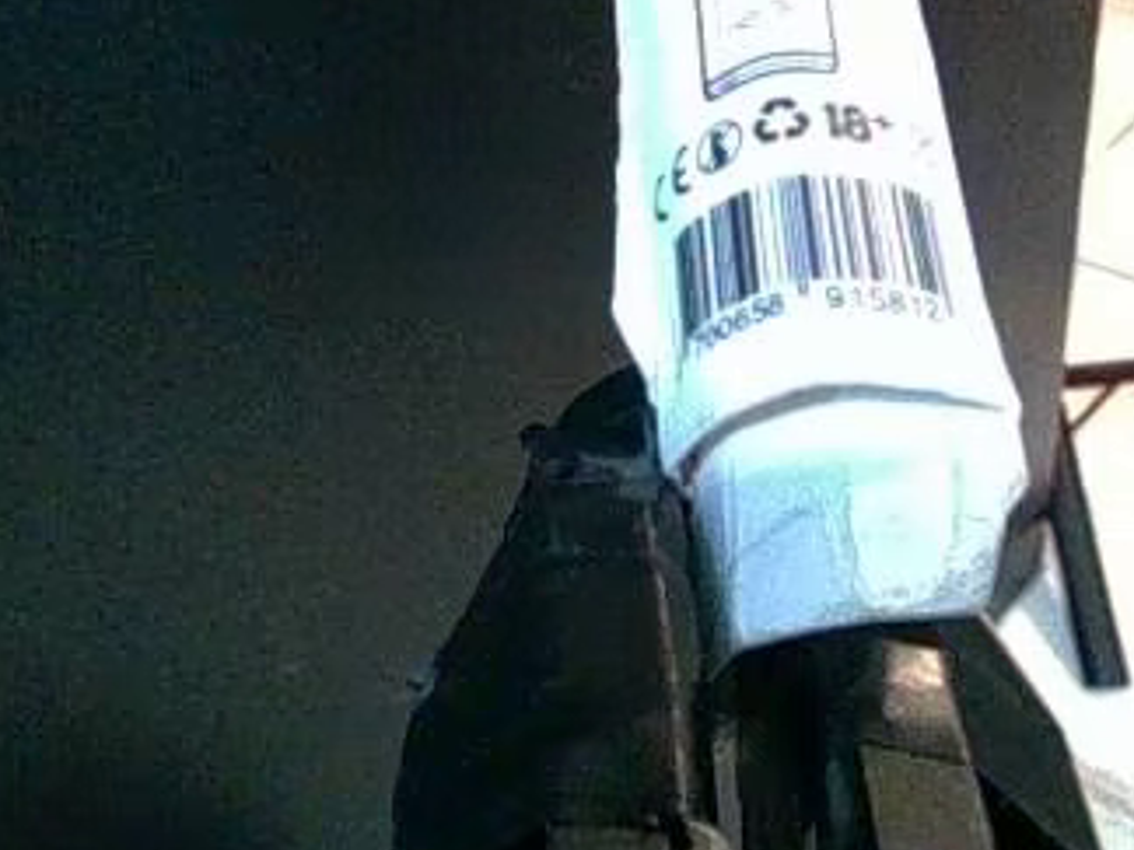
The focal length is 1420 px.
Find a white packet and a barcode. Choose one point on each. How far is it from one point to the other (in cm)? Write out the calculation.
White packet: pixel (806, 323), depth ≈ 7.8 cm
Barcode: pixel (799, 229), depth ≈ 8.2 cm
Gap across the image ≈ 0.5 cm
Depth gap = 8.2 - 7.8 = 0.4 cm
Total distance = sqrt(gap across the image^2 + depth gap^2) = sqrt(0.5^2 + 0.4^2) = 0.6 cm
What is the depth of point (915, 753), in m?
0.066
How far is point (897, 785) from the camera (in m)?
0.065
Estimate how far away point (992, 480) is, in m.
0.074
